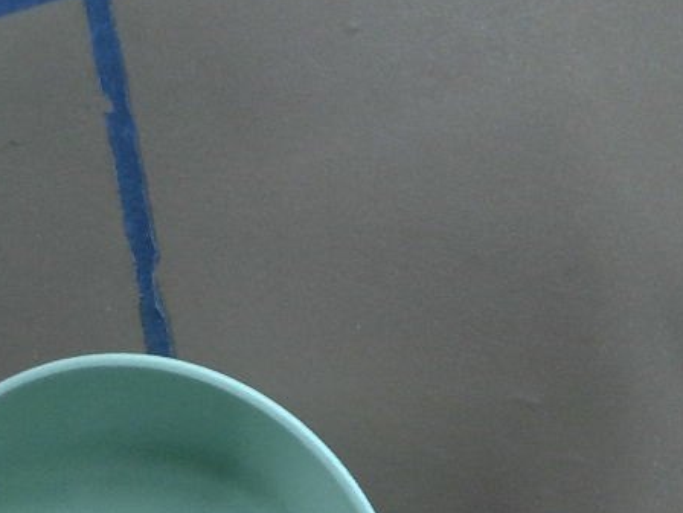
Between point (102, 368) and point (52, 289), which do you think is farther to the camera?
point (52, 289)

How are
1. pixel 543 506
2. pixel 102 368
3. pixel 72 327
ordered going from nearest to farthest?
pixel 102 368
pixel 543 506
pixel 72 327

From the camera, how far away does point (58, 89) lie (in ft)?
0.768

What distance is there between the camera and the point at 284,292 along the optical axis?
0.219 m

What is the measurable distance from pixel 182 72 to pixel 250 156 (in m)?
0.037

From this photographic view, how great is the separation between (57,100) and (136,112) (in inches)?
1.13

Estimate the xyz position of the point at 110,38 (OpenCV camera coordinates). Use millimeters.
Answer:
(-77, -72, 234)

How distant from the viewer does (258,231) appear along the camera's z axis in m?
0.222

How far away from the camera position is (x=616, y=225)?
0.211 metres

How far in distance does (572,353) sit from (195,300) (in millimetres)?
115

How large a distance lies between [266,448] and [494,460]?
0.068m

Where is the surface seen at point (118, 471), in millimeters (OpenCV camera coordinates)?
(-65, 62, 199)

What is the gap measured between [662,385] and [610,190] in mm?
58

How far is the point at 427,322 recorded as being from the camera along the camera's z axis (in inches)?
8.39

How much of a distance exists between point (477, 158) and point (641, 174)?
0.047 metres

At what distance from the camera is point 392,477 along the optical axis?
0.209 meters

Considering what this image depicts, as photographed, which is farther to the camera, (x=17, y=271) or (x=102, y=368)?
(x=17, y=271)

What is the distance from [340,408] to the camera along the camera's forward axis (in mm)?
213

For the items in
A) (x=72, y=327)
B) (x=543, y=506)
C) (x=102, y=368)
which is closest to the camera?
(x=102, y=368)

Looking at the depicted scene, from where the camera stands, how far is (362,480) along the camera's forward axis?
0.210m

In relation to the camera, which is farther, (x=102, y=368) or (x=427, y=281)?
(x=427, y=281)

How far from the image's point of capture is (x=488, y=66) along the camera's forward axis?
22.0 cm

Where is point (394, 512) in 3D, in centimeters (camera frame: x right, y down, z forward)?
(1.6, 7.6, 20.8)
